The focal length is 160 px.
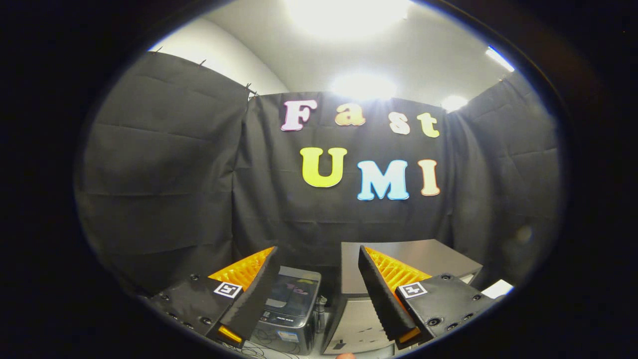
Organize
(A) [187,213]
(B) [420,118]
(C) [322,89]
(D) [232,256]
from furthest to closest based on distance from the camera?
(C) [322,89]
(B) [420,118]
(D) [232,256]
(A) [187,213]

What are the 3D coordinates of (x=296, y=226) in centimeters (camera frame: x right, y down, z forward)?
(-19.0, 32.0, 110.0)

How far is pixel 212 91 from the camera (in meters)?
0.804

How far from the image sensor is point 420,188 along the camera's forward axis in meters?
1.041

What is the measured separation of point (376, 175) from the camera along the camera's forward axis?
111.4 centimetres

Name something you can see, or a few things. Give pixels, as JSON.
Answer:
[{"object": "small grey washing machine", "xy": [291, 309]}, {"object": "taller grey box-like cabinet", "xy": [413, 254]}, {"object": "small upright fitting", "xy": [320, 311]}]

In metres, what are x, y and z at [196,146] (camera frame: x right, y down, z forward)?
(-0.808, -0.287, 0.780)

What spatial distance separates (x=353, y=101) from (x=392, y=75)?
161.4cm

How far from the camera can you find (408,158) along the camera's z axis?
3.562 feet

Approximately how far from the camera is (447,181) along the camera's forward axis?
3.270 ft

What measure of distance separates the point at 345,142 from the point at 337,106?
39.0 cm

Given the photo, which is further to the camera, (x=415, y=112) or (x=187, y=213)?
(x=415, y=112)

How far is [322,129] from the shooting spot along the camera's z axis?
1.203 metres

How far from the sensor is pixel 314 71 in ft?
6.640

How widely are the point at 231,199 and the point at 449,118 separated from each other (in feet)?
6.542

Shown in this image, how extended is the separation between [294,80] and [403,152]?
2464 millimetres

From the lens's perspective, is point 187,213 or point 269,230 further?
point 269,230

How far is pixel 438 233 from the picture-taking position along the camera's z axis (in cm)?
96.3
